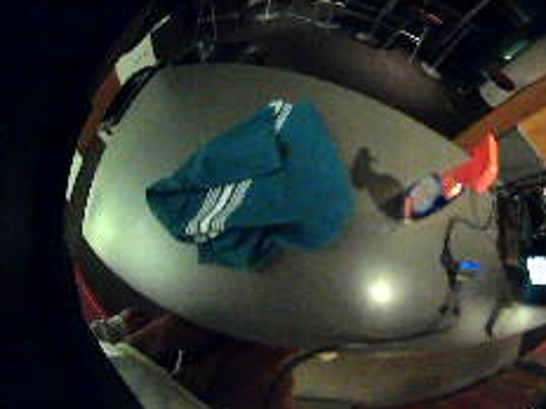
Q: What's the z-distance of the surface at (403, 128) from the camera, in centimetres?
A: 41.9 cm
Q: I want to know how far the surface at (236, 334) is from the camera. Give it in centimetres.
A: 33.6 cm
Q: The surface at (460, 316) is how far from the camera, in centimetres?
A: 25.7 cm
